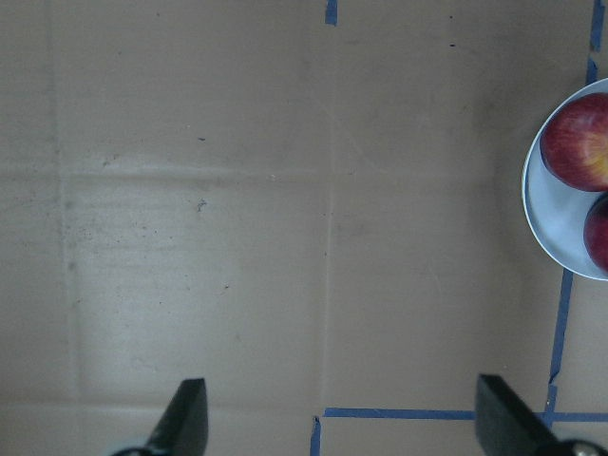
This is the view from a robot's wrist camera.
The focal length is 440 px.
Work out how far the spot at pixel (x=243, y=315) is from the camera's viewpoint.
That's 42.9 centimetres.

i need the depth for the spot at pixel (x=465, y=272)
That's 42.1 centimetres.

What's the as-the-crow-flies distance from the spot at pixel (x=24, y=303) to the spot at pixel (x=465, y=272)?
Roughly 42.6 centimetres.

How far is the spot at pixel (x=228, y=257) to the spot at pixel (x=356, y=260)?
Just about 12.2 centimetres.

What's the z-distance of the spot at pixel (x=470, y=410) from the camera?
44.5 centimetres, roughly.

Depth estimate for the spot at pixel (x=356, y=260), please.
About 42.0 centimetres from the camera.

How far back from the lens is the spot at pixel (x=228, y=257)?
Roughly 41.9 centimetres from the viewpoint.

